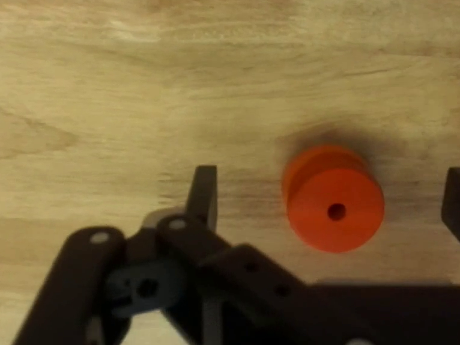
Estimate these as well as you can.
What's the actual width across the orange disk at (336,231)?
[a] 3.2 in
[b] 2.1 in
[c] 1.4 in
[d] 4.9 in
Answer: [c]
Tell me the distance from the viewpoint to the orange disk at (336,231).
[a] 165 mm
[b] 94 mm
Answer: [a]
